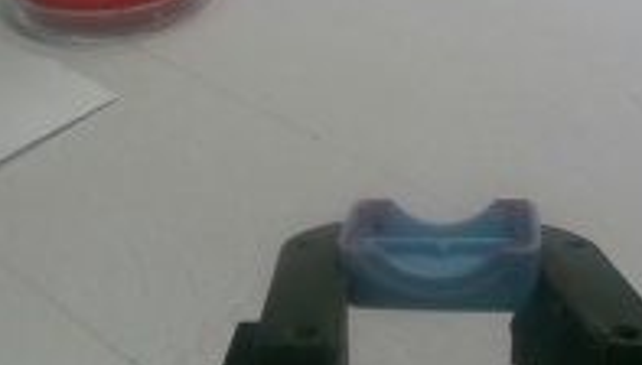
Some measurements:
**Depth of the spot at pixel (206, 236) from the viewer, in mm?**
It's about 193mm away.

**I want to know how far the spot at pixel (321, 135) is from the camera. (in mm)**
That's 226mm.

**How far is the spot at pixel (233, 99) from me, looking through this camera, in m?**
Maybe 0.24m.

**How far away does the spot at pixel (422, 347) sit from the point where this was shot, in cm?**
Approximately 16cm.

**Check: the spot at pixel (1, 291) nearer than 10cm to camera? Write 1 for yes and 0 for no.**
0

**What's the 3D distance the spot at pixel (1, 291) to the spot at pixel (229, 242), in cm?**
Estimated: 6cm.

